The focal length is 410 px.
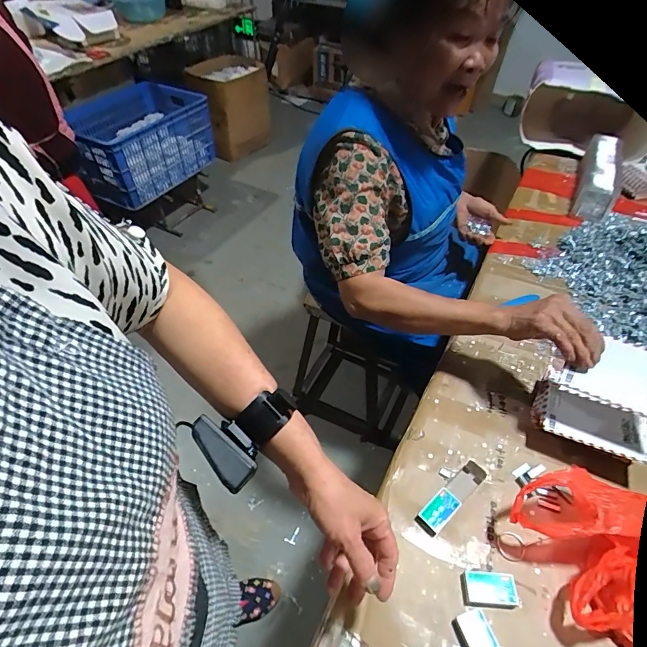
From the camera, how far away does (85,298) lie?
0.684 ft

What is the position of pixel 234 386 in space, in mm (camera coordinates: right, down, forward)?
(-78, 56, 356)

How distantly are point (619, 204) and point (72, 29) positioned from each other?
2373 millimetres

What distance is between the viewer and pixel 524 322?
1.729 ft

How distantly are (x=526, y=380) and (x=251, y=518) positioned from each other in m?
0.922

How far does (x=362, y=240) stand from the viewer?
63.8cm

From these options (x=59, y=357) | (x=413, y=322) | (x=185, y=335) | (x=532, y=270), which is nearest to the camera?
(x=59, y=357)

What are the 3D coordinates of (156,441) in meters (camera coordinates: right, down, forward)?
(-0.085, 0.060, 0.207)

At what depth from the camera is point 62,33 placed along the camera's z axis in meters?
1.904

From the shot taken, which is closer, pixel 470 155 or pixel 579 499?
pixel 579 499

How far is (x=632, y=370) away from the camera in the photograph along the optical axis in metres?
0.505

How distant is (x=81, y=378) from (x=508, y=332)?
520 millimetres

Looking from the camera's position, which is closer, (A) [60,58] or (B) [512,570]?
(B) [512,570]

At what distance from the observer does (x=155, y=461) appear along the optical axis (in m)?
0.203

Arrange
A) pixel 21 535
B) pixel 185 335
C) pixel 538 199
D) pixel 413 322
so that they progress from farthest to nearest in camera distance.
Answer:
pixel 538 199 → pixel 413 322 → pixel 185 335 → pixel 21 535

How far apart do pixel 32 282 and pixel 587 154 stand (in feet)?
4.213

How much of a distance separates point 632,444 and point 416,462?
26.7 cm

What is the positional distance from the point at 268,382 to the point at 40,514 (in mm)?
234

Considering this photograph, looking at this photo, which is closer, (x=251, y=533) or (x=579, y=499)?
(x=579, y=499)

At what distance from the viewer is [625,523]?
418 mm

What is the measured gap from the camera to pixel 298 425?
364mm

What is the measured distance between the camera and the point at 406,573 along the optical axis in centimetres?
45.3

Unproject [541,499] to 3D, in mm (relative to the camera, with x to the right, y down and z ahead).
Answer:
(275, 222, 511)
